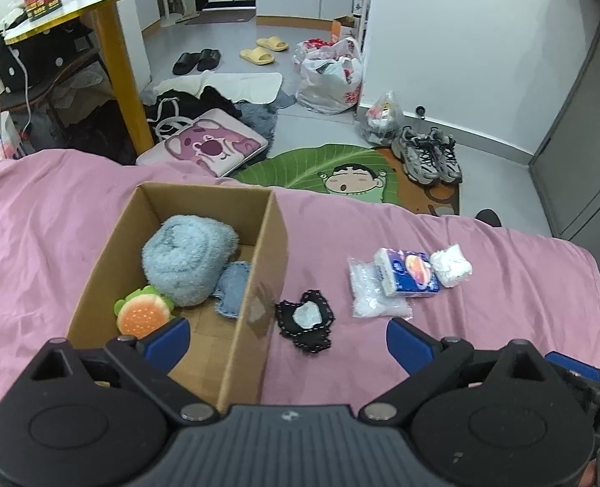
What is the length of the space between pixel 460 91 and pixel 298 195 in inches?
42.65

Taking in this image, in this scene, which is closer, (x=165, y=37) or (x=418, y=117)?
(x=418, y=117)

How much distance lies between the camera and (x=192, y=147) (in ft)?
3.104

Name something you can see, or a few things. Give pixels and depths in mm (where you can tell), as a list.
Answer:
- burger plush (141,316): 259 mm
- black lace-edged pouch (306,322)
- fluffy blue roll (187,257): 261 mm
- white wad (452,265): 316 mm
- pink bed sheet (40,251): 333 mm
- open cardboard box (269,268): 269 mm

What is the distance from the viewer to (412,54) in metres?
0.993

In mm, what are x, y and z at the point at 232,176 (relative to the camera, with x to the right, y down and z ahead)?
(-222, -223, 1006)

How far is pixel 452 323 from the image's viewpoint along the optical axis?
0.313 meters

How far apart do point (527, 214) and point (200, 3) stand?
2975 millimetres

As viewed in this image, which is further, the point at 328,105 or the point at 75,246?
the point at 328,105

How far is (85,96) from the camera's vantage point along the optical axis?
1069mm

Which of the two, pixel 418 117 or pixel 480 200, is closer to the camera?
pixel 480 200

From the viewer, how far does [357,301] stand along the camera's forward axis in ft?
1.020

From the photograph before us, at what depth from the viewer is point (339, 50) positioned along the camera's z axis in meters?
1.148

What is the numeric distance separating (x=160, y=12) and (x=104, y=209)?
2.671 m

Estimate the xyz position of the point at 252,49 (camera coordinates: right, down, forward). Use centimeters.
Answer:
(-28.0, -117.9, 162.7)

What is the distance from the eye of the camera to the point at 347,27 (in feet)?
4.308

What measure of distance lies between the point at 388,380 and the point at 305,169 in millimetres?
873

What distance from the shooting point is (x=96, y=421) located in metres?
0.049
